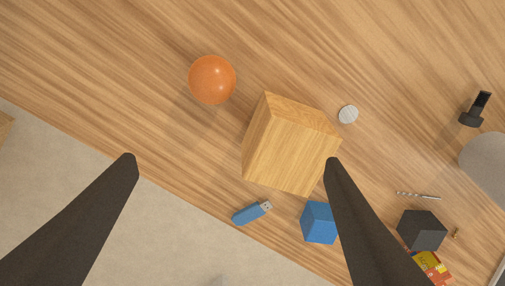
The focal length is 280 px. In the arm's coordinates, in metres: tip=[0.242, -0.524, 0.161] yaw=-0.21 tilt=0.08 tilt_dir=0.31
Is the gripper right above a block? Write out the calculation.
Block: pixel (287, 145)
Where the gripper would land: (233, 87)
Gap right in the picture ≈ 0.041 m
Gap up in the picture ≈ -0.036 m
Picture right, in the arm's axes = (cos(yaw), sin(yaw)) = (cos(-0.21), sin(-0.21)) = (0.978, -0.208)
Picture up, in the arm's axes = (-sin(yaw), cos(yaw)) = (0.208, 0.978)
Move = gap right × picture right + gap up × picture up = 0.041 × (0.978, -0.208) + (-0.036) × (0.208, 0.978) = (0.033, -0.044) m
Target = tip + move = (0.242, -0.524) + (0.033, -0.044) = (0.275, -0.568) m
Length of the move = √(0.033² + (-0.044)²) = 0.055 m
Lined up (within 0.02 m)? 0.055 ≥ 0.02, so no
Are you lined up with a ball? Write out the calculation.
Ball: pixel (211, 79)
Where the gripper would land: (233, 87)
Gap right in the picture ≈ -0.016 m
Gap up in the picture ≈ 0.010 m
Picture right, in the arm's axes = (cos(yaw), sin(yaw)) = (cos(-0.21), sin(-0.21)) = (0.978, -0.208)
Picture up, in the arm's axes = (-sin(yaw), cos(yaw)) = (0.208, 0.978)
Move = gap right × picture right + gap up × picture up = -0.016 × (0.978, -0.208) + 0.010 × (0.208, 0.978) = (-0.014, 0.013) m
Target = tip + move = (0.242, -0.524) + (-0.014, 0.013) = (0.228, -0.511) m
Length of the move = √((-0.014)² + 0.013²) = 0.019 m
Lined up (within 0.02 m)? 0.019 < 0.02, so yes
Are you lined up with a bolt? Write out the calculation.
Bolt: pixel (475, 111)
Where the gripper would land: (233, 87)
Gap right in the picture ≈ 0.229 m
Gap up in the picture ≈ -0.028 m
Picture right, in the arm's axes = (cos(yaw), sin(yaw)) = (cos(-0.21), sin(-0.21)) = (0.978, -0.208)
Picture up, in the arm's axes = (-sin(yaw), cos(yaw)) = (0.208, 0.978)
Move = gap right × picture right + gap up × picture up = 0.229 × (0.978, -0.208) + (-0.028) × (0.208, 0.978) = (0.218, -0.075) m
Target = tip + move = (0.242, -0.524) + (0.218, -0.075) = (0.460, -0.599) m
Length of the move = √(0.218² + (-0.075)²) = 0.231 m
Lined up (within 0.02 m)? 0.231 ≥ 0.02, so no
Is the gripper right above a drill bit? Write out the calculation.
Drill bit: pixel (420, 195)
Where the gripper would land: (233, 87)
Gap right in the picture ≈ 0.215 m
Gap up in the picture ≈ -0.138 m
Picture right, in the arm's axes = (cos(yaw), sin(yaw)) = (cos(-0.21), sin(-0.21)) = (0.978, -0.208)
Picture up, in the arm's axes = (-sin(yaw), cos(yaw)) = (0.208, 0.978)
Move = gap right × picture right + gap up × picture up = 0.215 × (0.978, -0.208) + (-0.138) × (0.208, 0.978) = (0.182, -0.180) m
Target = tip + move = (0.242, -0.524) + (0.182, -0.180) = (0.424, -0.704) m
Length of the move = √(0.182² + (-0.180)²) = 0.256 m
Lined up (within 0.02 m)? 0.256 ≥ 0.02, so no
